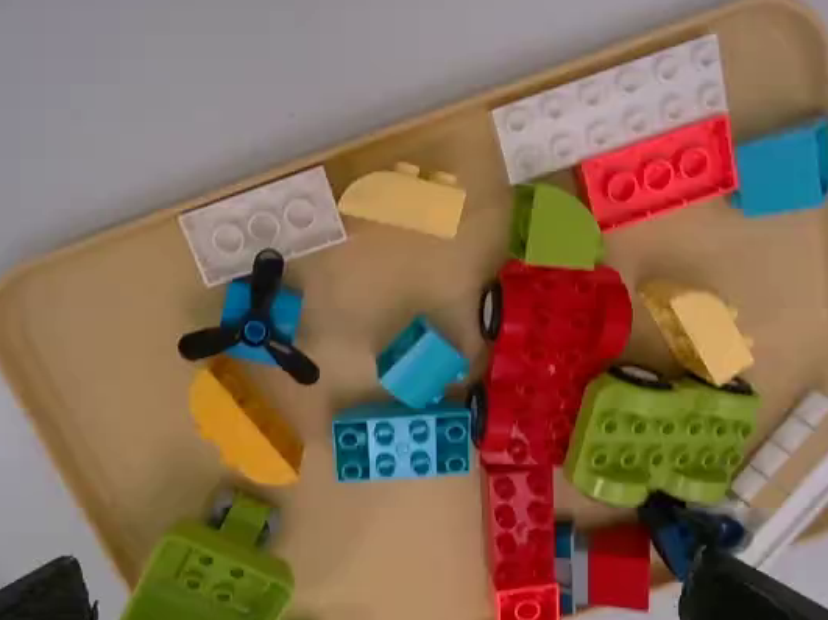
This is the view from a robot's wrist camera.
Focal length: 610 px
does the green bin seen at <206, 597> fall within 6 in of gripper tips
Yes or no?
no
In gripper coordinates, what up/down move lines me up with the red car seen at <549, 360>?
down: 1.7 in
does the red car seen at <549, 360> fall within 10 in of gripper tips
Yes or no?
yes
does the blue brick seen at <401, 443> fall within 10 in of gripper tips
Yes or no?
yes
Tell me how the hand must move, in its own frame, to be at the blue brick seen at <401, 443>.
right: 0.3 in, down: 3.3 in, forward: 6.6 in
